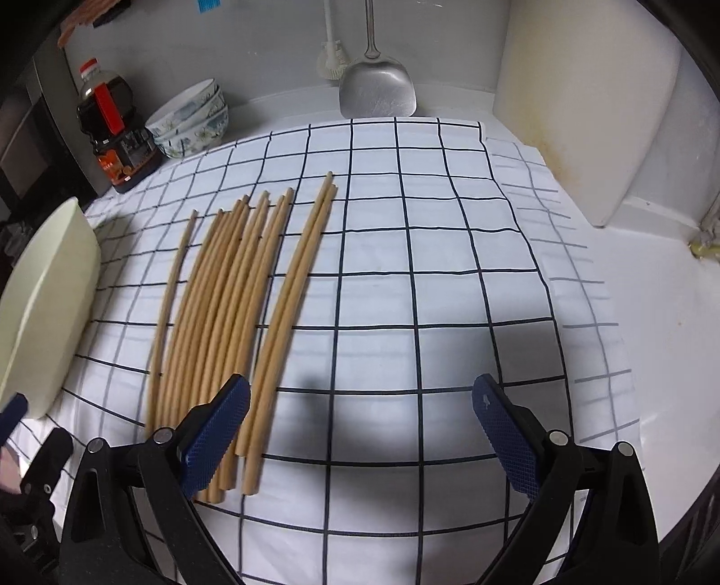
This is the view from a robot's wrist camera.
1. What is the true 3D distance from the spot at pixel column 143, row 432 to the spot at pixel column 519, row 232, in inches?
12.3 in
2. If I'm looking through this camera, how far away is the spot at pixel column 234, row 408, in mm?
94 mm
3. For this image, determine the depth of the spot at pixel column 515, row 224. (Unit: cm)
19.0 cm
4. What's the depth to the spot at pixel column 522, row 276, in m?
0.167 m
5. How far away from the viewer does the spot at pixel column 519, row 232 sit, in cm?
18.6 cm
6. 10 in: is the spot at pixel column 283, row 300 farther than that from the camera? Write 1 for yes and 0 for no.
0
